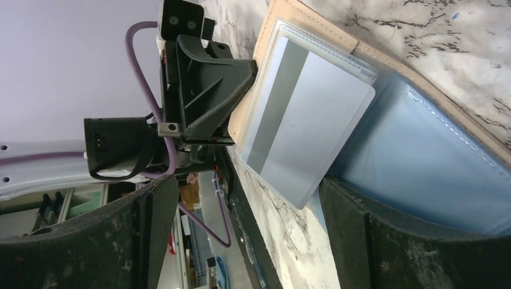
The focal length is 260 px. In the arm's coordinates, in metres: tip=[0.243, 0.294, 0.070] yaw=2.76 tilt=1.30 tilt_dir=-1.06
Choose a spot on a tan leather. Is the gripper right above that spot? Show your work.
Tan leather: pixel (350, 44)
Where the gripper would land: (274, 175)
Offset right in the picture ≈ 0.038 m
Offset up in the picture ≈ 0.068 m
Picture right, in the arm's axes = (cos(yaw), sin(yaw)) = (cos(2.76), sin(2.76)) = (-0.928, 0.372)
Picture up, in the arm's axes = (-sin(yaw), cos(yaw)) = (-0.372, -0.928)
Move = offset right × picture right + offset up × picture up = 0.038 × (-0.928, 0.372) + 0.068 × (-0.372, -0.928) = (-0.061, -0.049) m
New position = tip + move = (0.243, 0.294) + (-0.061, -0.049) = (0.182, 0.245) m
Distance to move = √((-0.061)² + (-0.049)²) = 0.078 m
Lined up (within 0.02 m)? 0.078 ≥ 0.02, so no
